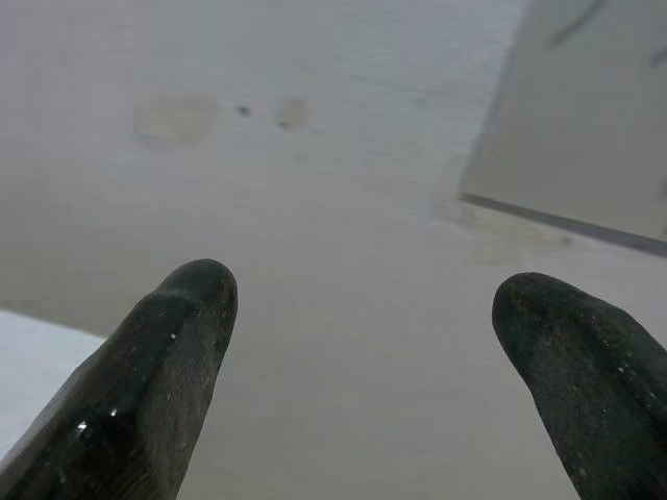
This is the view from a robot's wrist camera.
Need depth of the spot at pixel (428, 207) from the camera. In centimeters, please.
Estimated at 35.3cm.

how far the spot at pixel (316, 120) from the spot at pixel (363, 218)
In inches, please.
About 3.6in, straight-line.

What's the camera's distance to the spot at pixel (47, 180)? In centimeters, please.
Roughly 39.7cm from the viewpoint.

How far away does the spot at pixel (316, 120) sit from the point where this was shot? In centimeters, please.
I'd say 34.1cm.

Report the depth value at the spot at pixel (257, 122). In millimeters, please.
It's roughly 348mm from the lens.

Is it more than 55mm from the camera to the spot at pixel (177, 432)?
yes

